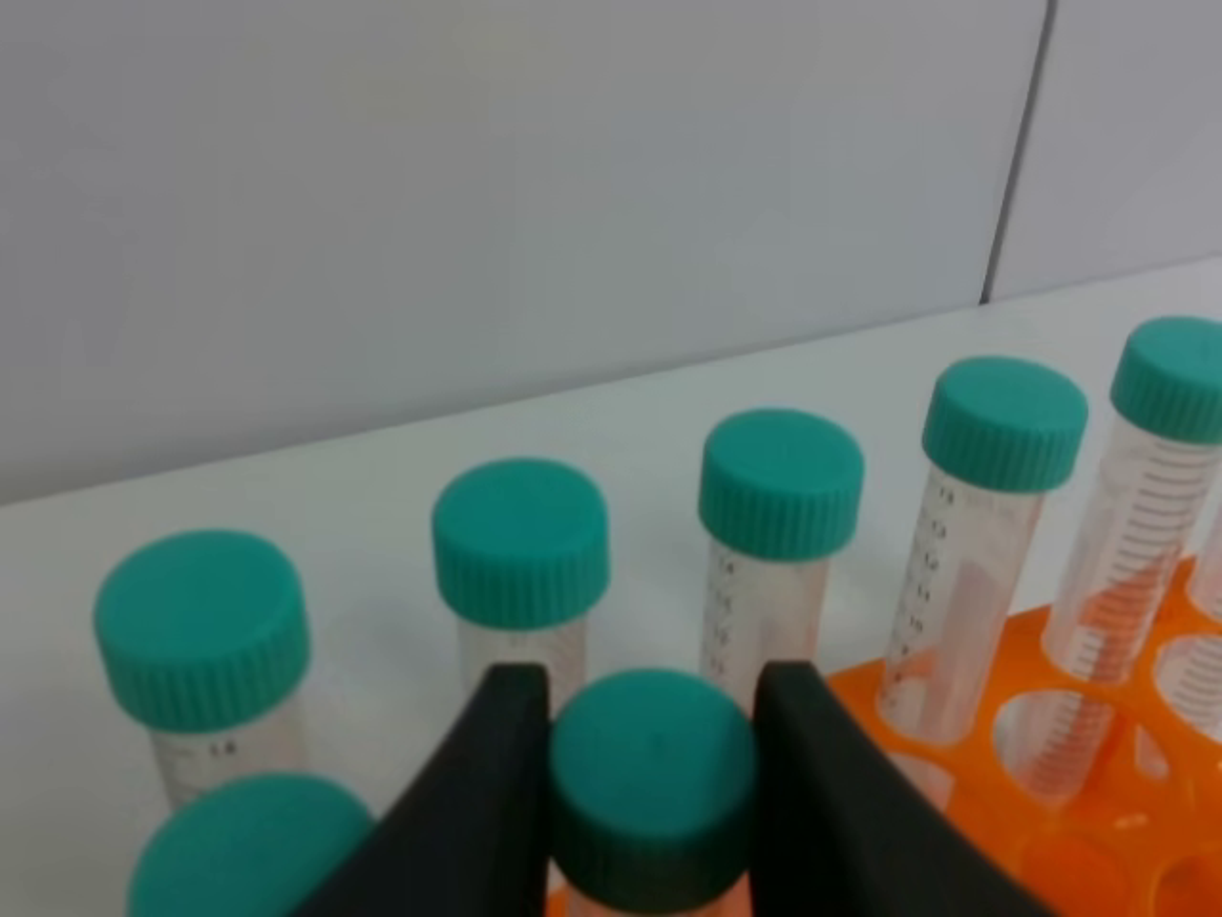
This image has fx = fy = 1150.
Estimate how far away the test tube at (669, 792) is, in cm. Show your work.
True span ≈ 1.8 cm
Endpoints: (552, 792), (755, 792)
Apparent span = 755 − 552 = 203 px
Depth = focal length × true span ÷ apparent span = 1150 × 1.8 ÷ 203 = 10.2 cm
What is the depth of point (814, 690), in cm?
11.2
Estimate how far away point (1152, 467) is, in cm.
18.1
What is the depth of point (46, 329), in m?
0.31
